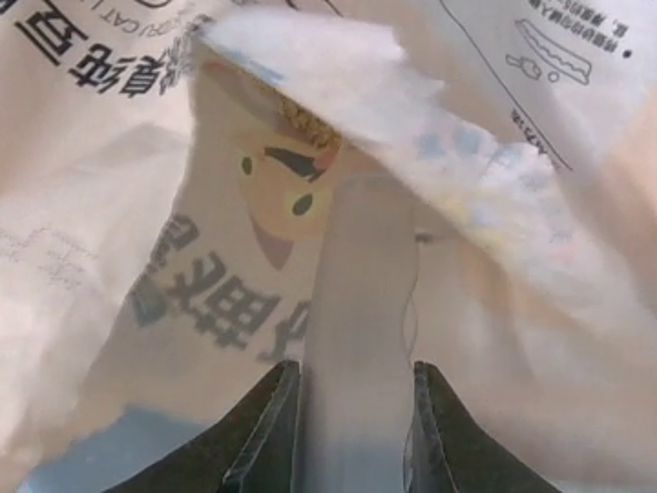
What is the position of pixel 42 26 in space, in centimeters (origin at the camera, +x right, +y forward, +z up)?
(-5.7, 15.1, 4.4)

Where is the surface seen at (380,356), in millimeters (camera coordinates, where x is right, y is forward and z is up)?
(11, 150, -23)

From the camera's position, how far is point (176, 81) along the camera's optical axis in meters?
0.138

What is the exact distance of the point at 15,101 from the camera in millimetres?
145

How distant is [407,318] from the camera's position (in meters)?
0.157

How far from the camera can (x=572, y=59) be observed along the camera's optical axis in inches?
7.03

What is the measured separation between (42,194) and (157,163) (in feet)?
0.065

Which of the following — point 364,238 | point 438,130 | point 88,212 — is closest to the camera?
point 88,212

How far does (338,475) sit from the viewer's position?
13.4 centimetres

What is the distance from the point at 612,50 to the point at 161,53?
110 mm

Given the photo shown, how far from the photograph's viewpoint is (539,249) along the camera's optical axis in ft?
0.472

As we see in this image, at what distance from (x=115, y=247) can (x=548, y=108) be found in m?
0.109

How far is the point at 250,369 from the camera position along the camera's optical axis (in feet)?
0.533

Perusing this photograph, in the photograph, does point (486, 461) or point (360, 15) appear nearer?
point (486, 461)

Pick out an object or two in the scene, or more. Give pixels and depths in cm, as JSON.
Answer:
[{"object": "pouch", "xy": [62, 128], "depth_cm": 14.3}]

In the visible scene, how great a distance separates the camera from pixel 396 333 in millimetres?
154

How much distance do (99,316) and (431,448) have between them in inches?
2.23
